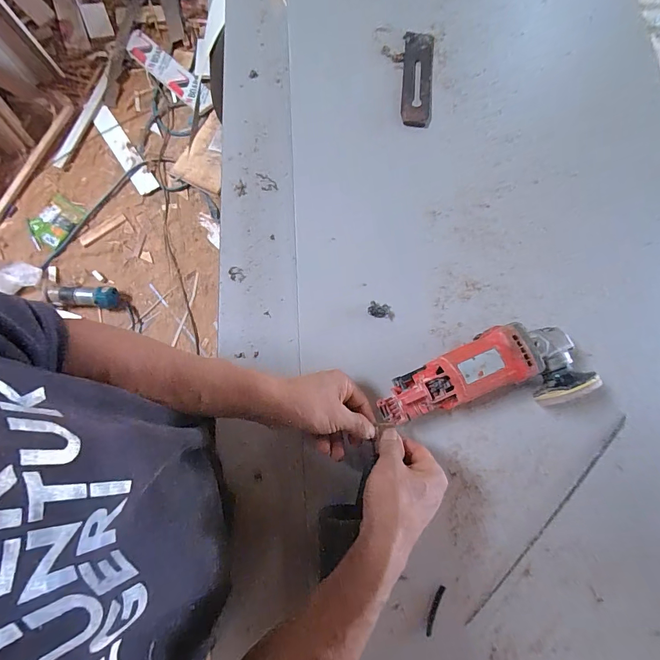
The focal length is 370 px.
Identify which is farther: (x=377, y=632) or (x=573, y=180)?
(x=573, y=180)

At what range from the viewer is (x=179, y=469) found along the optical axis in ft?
1.067

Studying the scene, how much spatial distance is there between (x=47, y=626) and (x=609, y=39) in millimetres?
949

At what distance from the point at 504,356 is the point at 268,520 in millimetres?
339

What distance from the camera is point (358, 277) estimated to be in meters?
0.500

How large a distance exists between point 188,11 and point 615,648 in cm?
233.8

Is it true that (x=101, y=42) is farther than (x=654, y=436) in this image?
Yes

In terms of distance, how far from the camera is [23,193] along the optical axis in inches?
56.25

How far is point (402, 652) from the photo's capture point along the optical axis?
0.398 meters

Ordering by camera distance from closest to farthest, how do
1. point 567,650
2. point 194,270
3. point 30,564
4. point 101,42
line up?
1. point 30,564
2. point 567,650
3. point 194,270
4. point 101,42

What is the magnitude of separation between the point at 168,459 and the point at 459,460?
326 millimetres

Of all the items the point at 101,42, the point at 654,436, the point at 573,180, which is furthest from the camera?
the point at 101,42

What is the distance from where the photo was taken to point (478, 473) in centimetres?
44.4

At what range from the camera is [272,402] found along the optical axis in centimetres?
36.5

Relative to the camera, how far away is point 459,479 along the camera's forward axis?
1.446 ft

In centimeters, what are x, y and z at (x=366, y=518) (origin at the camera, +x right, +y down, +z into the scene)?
(3.4, 17.5, 34.2)

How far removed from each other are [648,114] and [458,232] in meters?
0.403

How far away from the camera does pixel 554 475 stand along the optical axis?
44.5cm

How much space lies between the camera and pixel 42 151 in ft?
4.794

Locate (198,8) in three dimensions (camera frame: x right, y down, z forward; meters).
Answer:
(-0.580, -1.418, 1.631)

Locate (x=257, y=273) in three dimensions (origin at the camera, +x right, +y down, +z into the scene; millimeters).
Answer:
(-104, -81, 528)

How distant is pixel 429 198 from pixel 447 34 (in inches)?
11.81

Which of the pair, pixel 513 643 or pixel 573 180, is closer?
pixel 513 643
